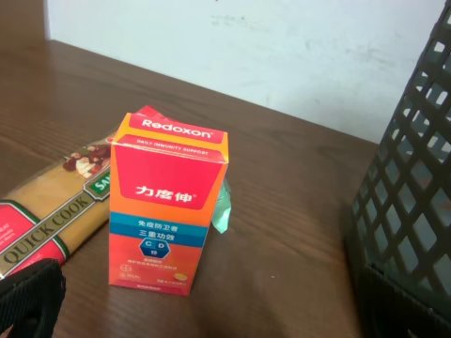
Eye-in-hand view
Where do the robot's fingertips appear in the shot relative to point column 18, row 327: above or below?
In the shot, the robot's fingertips are above point column 18, row 327.
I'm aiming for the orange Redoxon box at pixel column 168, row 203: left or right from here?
Left for the orange Redoxon box.
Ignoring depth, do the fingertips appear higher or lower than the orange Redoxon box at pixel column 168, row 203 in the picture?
In the picture, the fingertips appear lower than the orange Redoxon box at pixel column 168, row 203.
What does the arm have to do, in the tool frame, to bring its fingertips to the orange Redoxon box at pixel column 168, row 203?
Go 1.0 inches to the left, 1.3 inches down and 3.8 inches forward.
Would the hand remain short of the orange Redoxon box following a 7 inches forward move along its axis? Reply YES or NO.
NO.
